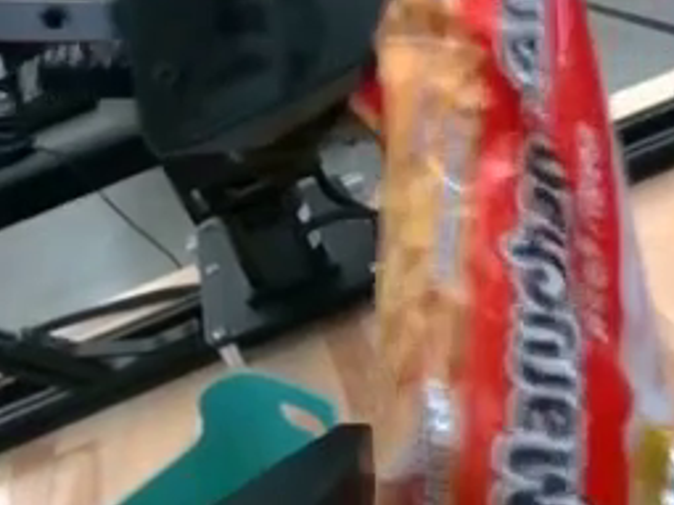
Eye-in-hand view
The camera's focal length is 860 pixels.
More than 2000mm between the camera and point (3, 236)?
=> no
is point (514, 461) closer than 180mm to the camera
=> yes
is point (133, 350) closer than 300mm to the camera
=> no
